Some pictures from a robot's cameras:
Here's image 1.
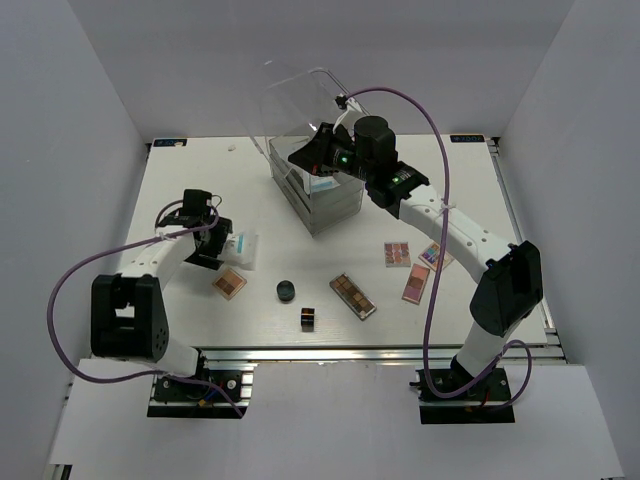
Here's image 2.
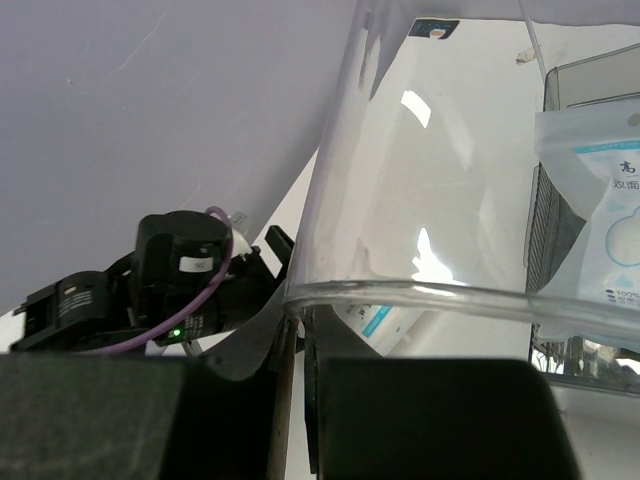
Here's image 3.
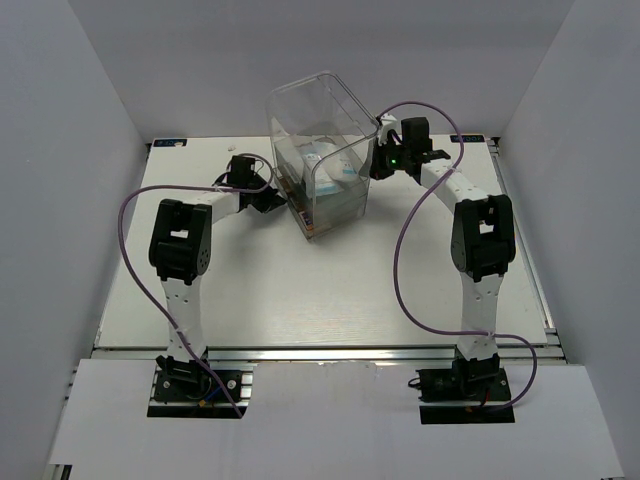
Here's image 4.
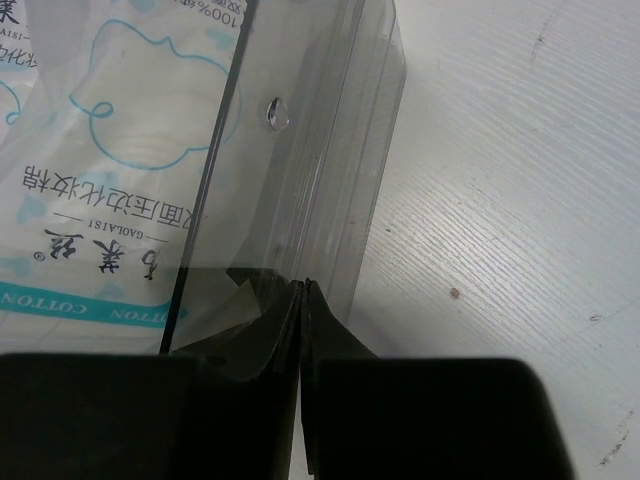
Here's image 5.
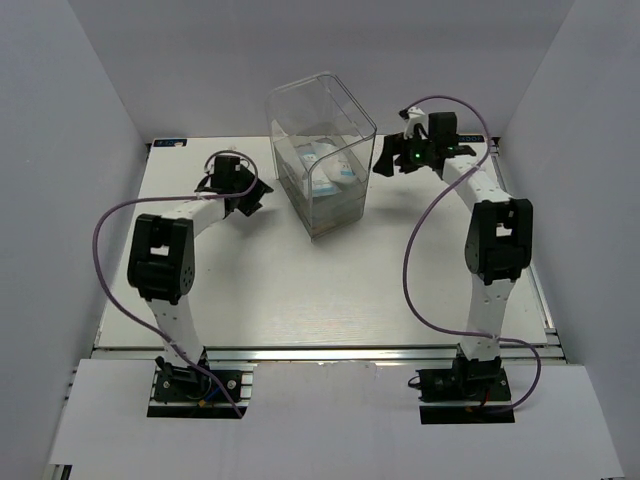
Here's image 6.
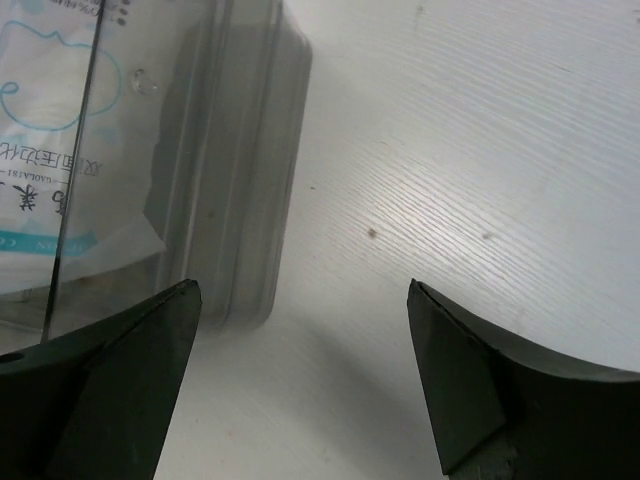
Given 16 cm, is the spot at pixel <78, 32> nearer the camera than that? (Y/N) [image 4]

Y

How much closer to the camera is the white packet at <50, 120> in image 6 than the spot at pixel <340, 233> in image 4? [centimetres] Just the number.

10.1

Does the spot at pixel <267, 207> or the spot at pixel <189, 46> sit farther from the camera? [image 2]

spot at pixel <267, 207>

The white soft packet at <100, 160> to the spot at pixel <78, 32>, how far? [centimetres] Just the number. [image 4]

4.0

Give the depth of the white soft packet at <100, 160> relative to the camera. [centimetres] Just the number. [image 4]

11.2

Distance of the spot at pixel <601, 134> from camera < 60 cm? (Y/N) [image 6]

Y

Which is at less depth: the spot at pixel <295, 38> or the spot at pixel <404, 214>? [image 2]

spot at pixel <404, 214>

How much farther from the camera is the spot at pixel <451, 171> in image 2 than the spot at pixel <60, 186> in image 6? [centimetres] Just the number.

35.8

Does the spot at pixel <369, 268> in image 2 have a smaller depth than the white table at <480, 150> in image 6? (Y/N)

N

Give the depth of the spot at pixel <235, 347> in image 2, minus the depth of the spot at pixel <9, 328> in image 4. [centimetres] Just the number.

-3.0

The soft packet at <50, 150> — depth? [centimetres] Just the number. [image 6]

15.1

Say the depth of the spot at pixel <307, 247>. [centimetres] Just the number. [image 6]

28.6

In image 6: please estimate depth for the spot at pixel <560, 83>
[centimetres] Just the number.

24.3

